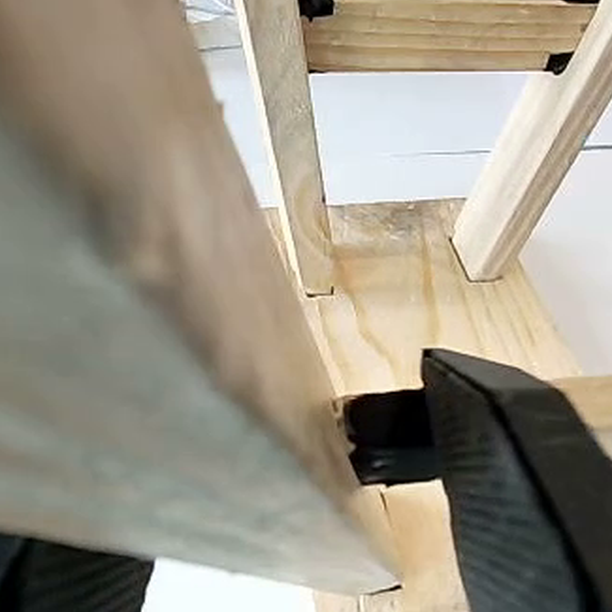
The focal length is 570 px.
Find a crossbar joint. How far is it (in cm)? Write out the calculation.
Position in the image: (383, 437)
Endpoints: (383, 393), (396, 484)
Size in the image = √((396 - 383)² + (484 - 393)²) = 92 px
True size ≈ 1.8 cm
Depth = focal length × true size / size in the image = 570 × 1.8 / 92 = 11.2 cm
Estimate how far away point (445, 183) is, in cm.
38.6
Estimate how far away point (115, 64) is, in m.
0.049
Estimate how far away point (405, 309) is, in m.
0.273
